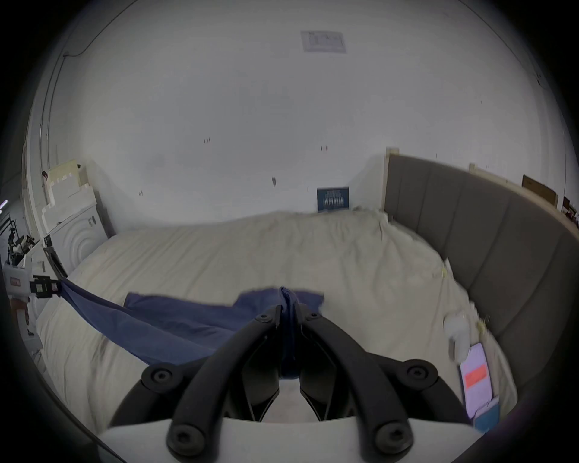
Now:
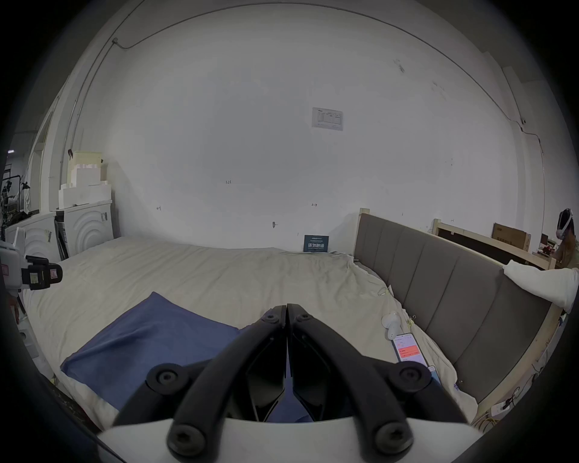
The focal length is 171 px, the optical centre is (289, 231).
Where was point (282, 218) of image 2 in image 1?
[284, 172]
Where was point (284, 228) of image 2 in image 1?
[289, 184]
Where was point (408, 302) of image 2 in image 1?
[477, 288]
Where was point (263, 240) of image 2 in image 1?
[264, 204]
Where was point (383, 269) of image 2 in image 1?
[434, 233]
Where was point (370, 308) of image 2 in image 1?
[426, 303]
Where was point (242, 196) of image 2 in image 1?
[227, 153]
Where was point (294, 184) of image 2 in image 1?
[293, 125]
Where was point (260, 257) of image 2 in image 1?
[261, 228]
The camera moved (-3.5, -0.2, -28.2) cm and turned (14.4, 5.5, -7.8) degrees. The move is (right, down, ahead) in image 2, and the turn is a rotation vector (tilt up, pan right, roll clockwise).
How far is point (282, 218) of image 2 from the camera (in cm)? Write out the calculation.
In image 1: (284, 172)
Lens distortion: small
Without the rotation = (284, 172) rotated by (-14.4, -5.5, 7.8) degrees = (273, 216)
Parallax in x = 273 − 282 = -9 px, too small to triangulate
Depth ≈ 118.4 cm
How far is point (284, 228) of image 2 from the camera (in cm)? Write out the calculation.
In image 1: (289, 184)
Lens distortion: small
Without the rotation = (289, 184) rotated by (-14.4, -5.5, 7.8) degrees = (276, 227)
Parallax in x = 276 − 284 = -8 px, too small to triangulate
Depth ≈ 119.7 cm
